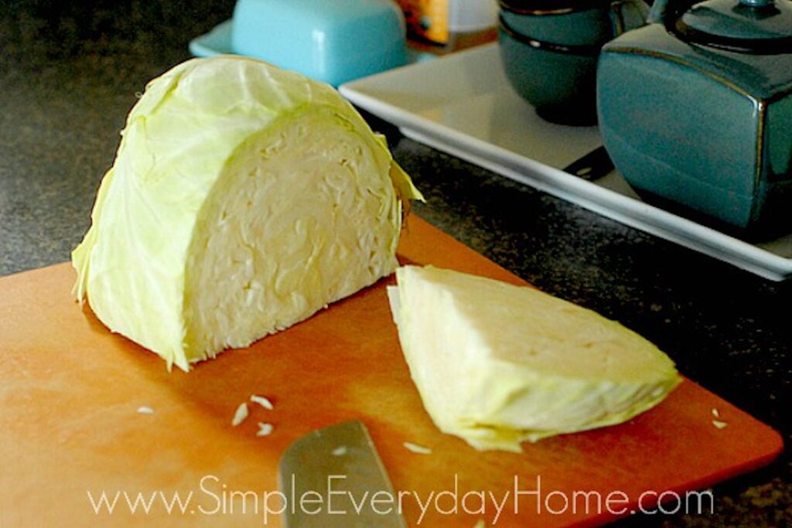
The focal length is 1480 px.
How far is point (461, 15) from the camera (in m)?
1.045
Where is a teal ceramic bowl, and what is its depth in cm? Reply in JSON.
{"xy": [552, 76], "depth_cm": 88.5}
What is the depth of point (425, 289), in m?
0.679
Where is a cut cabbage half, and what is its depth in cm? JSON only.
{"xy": [236, 210], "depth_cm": 69.6}
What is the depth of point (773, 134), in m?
0.732
